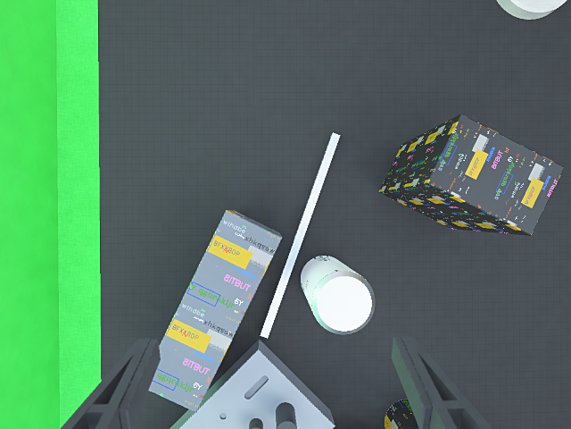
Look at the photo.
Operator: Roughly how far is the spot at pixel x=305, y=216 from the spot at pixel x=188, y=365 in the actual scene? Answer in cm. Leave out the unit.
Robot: 19
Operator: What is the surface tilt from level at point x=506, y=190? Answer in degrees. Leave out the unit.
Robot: 0
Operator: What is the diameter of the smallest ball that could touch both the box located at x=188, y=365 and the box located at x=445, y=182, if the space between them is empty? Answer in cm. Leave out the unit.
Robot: 12
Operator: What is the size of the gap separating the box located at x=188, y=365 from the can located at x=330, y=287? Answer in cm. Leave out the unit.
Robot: 4
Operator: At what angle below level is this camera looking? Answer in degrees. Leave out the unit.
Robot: 88
